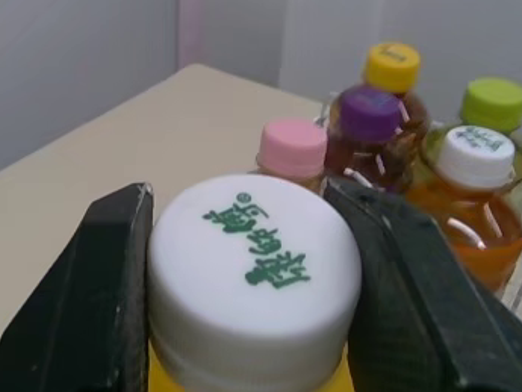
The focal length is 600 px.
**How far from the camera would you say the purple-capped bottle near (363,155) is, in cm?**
33.3 centimetres

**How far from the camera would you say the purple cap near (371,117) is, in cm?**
32.4 centimetres

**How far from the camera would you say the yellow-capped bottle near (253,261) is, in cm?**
8.0 centimetres

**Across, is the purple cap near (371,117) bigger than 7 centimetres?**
No

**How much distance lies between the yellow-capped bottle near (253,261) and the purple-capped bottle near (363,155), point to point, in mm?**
269 millimetres

